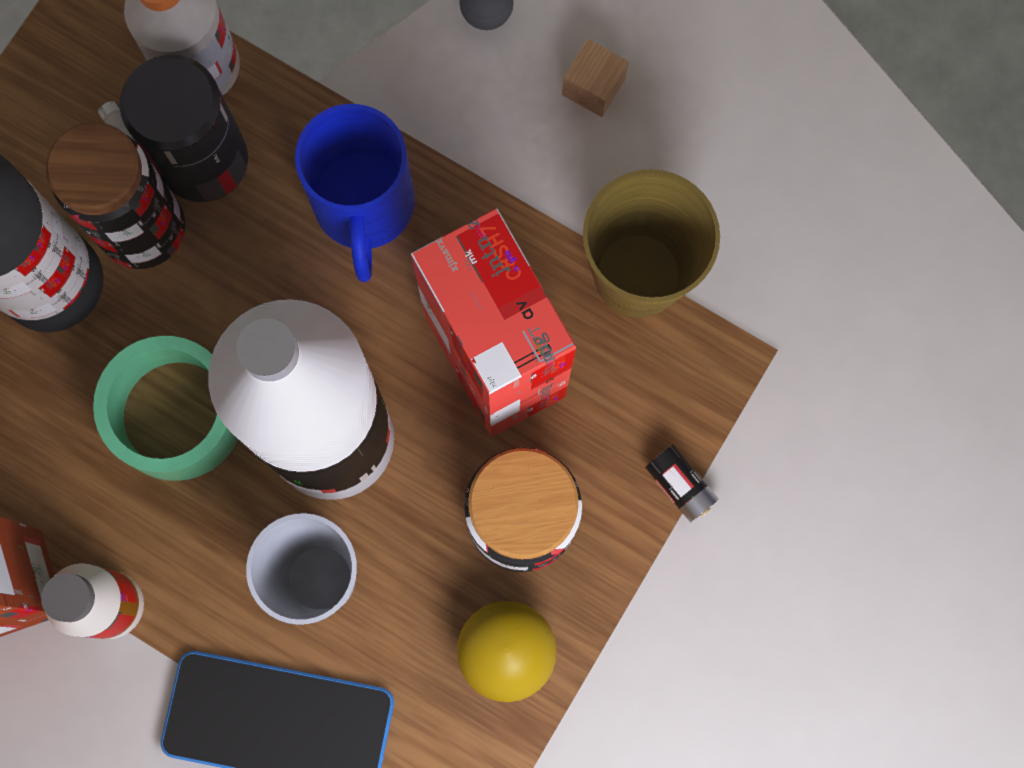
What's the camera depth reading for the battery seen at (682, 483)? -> about 1068 mm
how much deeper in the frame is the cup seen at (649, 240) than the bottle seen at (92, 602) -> about 147 mm
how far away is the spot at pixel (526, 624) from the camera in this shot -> about 1017 mm
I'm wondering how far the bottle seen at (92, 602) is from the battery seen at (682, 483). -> about 398 mm
